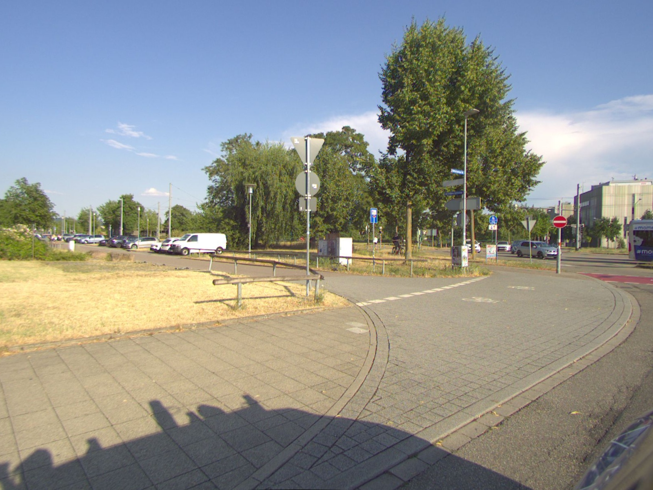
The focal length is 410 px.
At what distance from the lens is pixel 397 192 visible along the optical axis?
1992cm

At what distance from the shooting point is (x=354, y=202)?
39.0 m

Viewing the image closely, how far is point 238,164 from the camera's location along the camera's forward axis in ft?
130

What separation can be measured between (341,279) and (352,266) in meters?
6.09

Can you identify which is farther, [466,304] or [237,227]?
[237,227]

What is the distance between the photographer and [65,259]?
20.5 meters

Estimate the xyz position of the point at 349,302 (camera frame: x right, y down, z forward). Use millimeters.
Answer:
(510, 1252, 9202)

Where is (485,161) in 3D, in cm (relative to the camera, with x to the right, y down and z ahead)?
(1082, -551, 2852)

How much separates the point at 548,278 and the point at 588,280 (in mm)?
1532

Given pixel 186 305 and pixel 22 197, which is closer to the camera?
pixel 186 305

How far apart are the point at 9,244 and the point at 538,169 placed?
3193 cm

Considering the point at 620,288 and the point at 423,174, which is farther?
the point at 423,174

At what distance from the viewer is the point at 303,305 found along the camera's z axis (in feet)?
26.6

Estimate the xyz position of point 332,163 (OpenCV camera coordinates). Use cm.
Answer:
(58, -759, 3898)

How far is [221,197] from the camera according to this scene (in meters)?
46.1

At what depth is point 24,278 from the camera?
11217 millimetres

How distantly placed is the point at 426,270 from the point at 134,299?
12673mm

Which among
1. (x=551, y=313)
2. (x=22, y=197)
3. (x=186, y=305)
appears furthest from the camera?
(x=22, y=197)

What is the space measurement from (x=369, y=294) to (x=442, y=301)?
1781 millimetres

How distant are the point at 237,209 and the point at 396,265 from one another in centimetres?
2558

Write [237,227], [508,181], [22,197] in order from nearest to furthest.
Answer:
[508,181], [22,197], [237,227]

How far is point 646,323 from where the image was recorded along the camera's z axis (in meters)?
8.07

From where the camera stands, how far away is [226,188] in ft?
154
